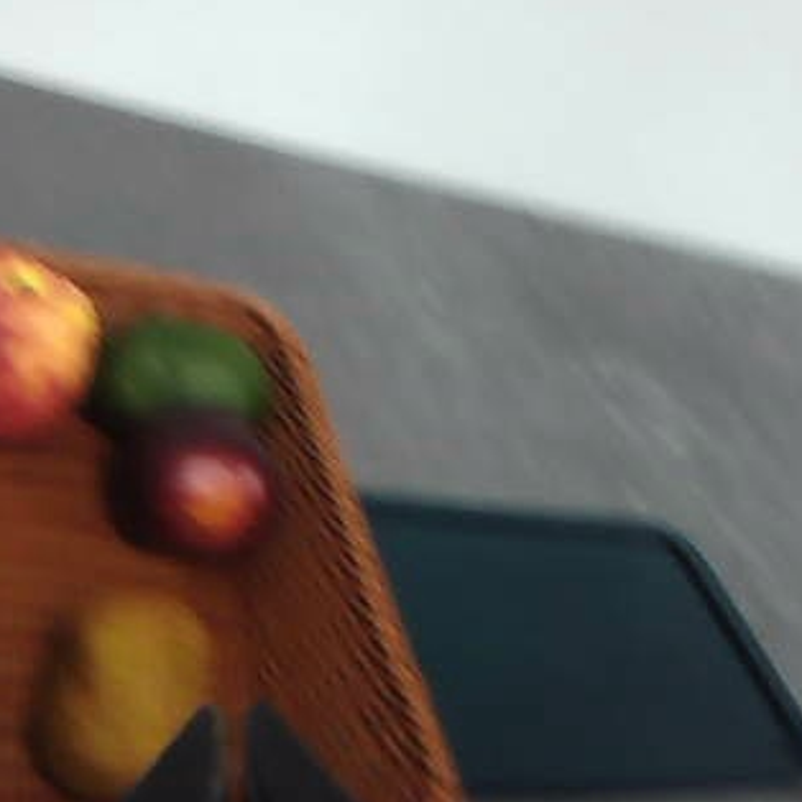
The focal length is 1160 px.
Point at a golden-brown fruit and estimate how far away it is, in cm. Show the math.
Position in the image: (121, 693)
Edge pixels: (46, 767), (188, 606)
Apparent size = √((188 - 46)² + (767 - 606)²) = 215 px
True size ≈ 6.9 cm
Distance from the camera = focal length · true size / apparent size = 1160 · 6.9 / 215 = 37.2 cm
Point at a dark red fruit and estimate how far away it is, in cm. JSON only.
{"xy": [197, 489], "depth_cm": 43.7}
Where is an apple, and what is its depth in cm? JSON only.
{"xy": [8, 340], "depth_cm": 43.7}
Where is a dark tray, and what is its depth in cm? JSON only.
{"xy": [575, 647], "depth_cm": 54.0}
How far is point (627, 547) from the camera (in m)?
0.616
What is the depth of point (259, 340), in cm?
51.8
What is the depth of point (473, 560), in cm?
55.8
